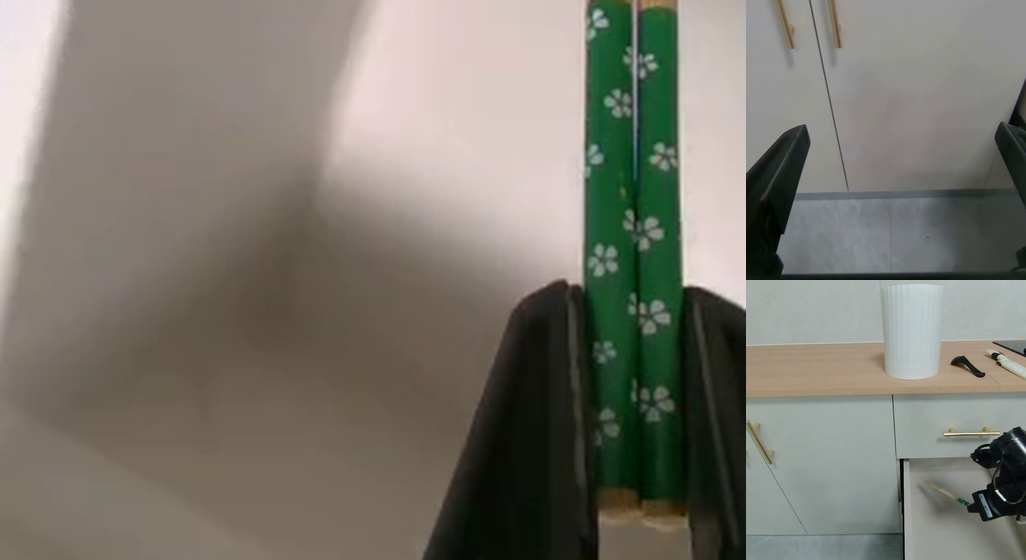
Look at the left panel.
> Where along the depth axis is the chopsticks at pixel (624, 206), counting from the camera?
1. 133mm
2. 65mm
1.
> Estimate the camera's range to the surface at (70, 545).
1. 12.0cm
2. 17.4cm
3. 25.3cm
3.
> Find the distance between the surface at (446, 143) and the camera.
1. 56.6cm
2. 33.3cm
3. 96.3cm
2.
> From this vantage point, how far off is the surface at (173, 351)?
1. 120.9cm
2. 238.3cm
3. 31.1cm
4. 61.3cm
3.
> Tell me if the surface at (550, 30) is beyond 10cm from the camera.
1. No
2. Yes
2.
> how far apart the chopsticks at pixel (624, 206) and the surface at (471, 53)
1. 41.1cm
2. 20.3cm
2.
